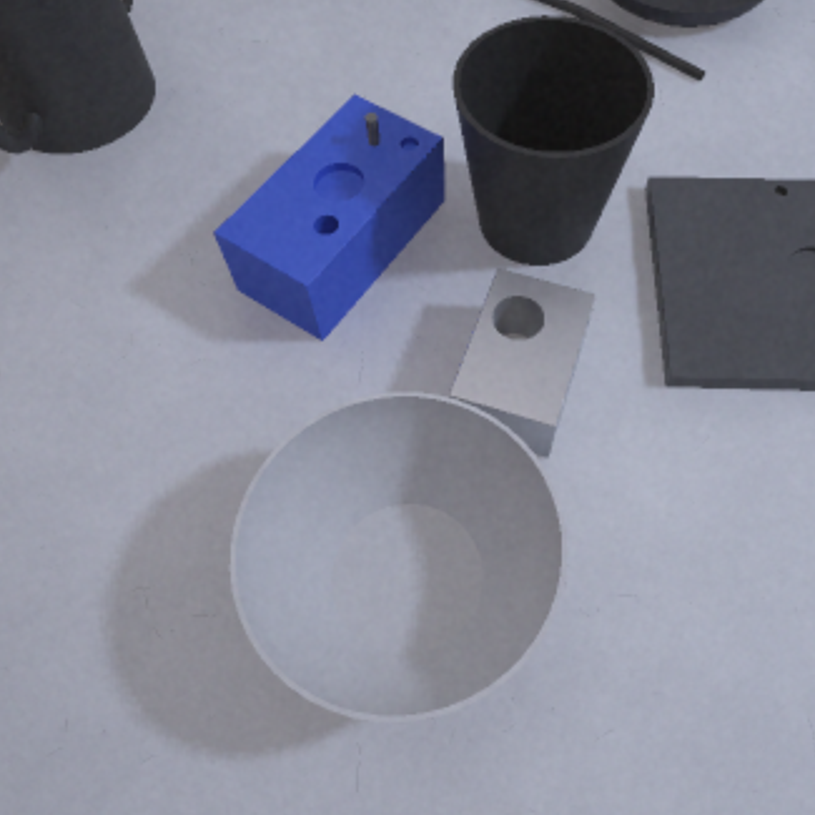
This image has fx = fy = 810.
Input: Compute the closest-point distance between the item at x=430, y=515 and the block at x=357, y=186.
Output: 6.5 cm.
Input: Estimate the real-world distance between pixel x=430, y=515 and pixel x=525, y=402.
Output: 6.4 cm.
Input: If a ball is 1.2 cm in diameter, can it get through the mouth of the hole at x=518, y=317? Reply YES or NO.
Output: YES.
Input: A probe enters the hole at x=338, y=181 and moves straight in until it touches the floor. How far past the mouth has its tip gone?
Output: 0.5 cm.
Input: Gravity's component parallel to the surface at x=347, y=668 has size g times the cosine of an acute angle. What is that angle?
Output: 35°.
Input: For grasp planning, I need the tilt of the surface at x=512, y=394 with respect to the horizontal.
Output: 0°.
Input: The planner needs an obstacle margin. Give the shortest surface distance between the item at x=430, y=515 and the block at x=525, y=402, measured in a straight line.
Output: 1.6 cm.
